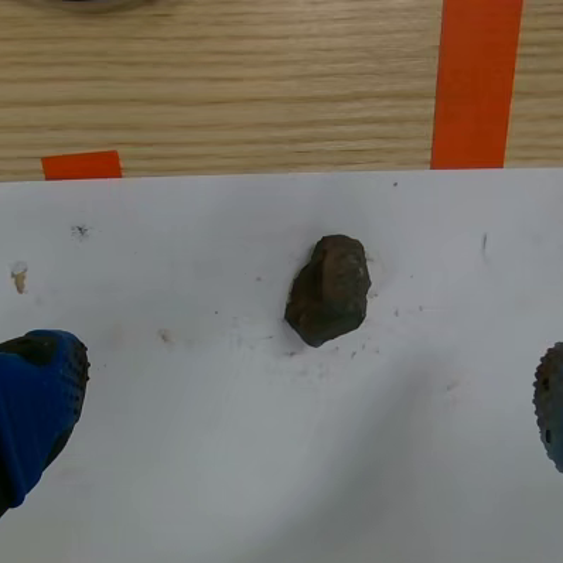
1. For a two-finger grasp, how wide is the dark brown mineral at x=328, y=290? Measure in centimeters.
Approx. 2.1 cm.
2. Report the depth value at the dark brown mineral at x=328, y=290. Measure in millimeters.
Approx. 137 mm.
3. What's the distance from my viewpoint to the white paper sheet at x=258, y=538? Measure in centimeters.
Approx. 18.5 cm.
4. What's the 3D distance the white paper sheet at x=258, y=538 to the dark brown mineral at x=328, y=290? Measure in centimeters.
Approx. 9.2 cm.
